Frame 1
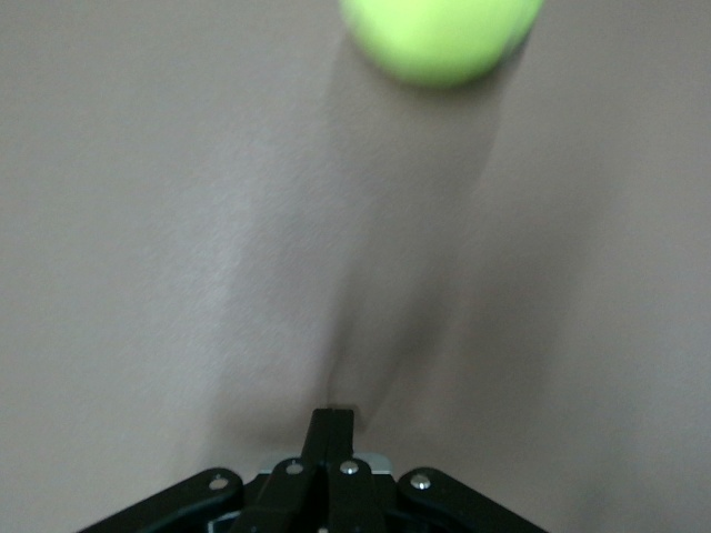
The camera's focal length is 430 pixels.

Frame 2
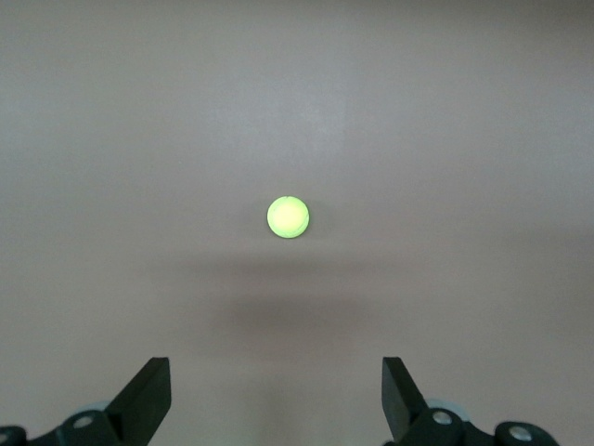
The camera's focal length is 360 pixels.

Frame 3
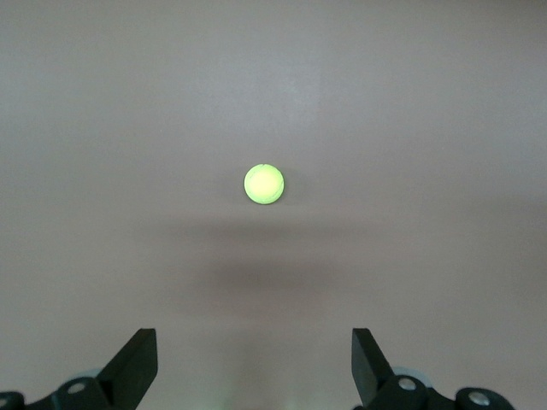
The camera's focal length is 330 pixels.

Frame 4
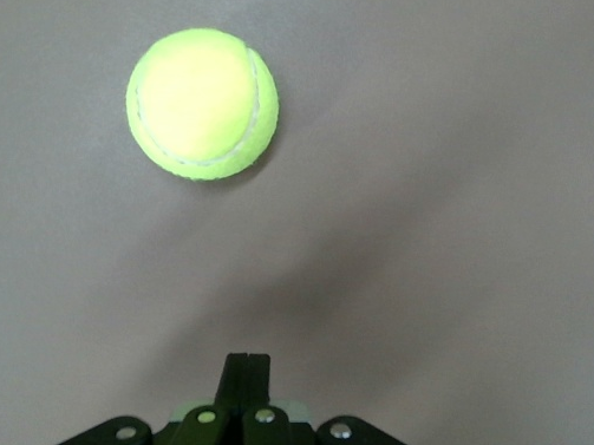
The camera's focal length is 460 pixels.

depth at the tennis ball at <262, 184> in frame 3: 53cm.
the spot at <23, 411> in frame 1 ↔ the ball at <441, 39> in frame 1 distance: 19cm.
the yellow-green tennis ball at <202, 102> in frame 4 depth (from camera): 18cm.
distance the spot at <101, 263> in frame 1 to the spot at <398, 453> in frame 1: 12cm.
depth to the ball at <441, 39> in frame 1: 15cm.
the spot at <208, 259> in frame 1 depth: 15cm.
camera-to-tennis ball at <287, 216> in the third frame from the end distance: 55cm.
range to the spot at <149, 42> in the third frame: 54cm.
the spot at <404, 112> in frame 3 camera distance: 56cm.
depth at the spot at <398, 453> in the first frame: 15cm.
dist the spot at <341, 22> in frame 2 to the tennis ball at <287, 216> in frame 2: 31cm.
